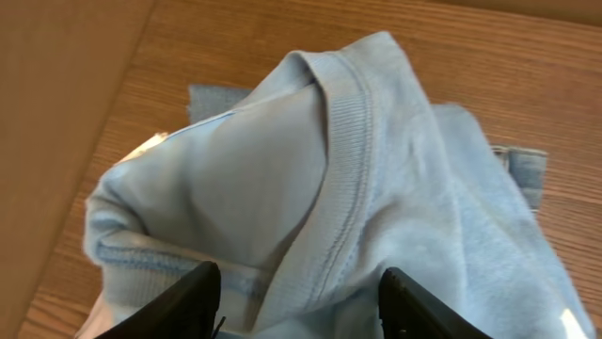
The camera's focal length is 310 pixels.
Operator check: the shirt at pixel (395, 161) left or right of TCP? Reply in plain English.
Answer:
Right, no doubt.
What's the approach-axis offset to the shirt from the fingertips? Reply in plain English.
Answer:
Roughly 3.1 centimeters.
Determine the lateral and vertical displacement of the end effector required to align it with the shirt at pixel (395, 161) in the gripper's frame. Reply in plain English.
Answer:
Move the gripper 3.5 centimeters to the right and 2.6 centimeters up.
